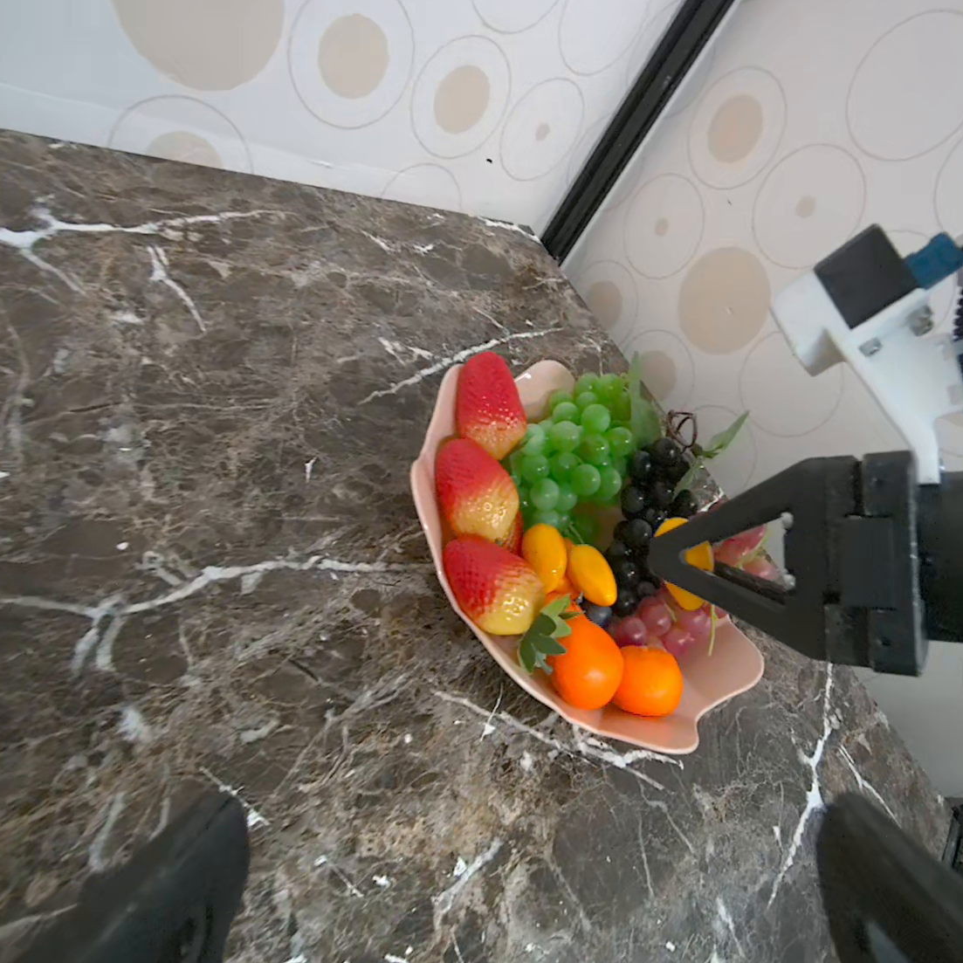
remaining stroke from the fingertips to the fruit bowl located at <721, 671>: 21.1 cm
the red-and-yellow strawberry located at <488, 398> offset from gripper (L/R): Left: 2.1 cm
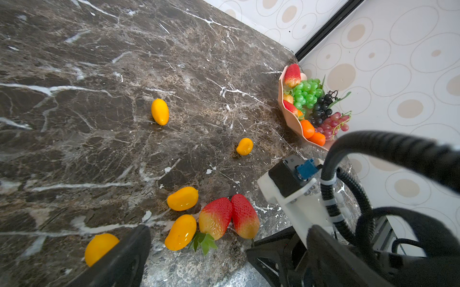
remaining stroke from the fingertips to the yellow oval fruit located at <182, 230>: 6.4 cm
the leafy strawberry located at <214, 217> offset from gripper (L/R): Left: 1.5 cm
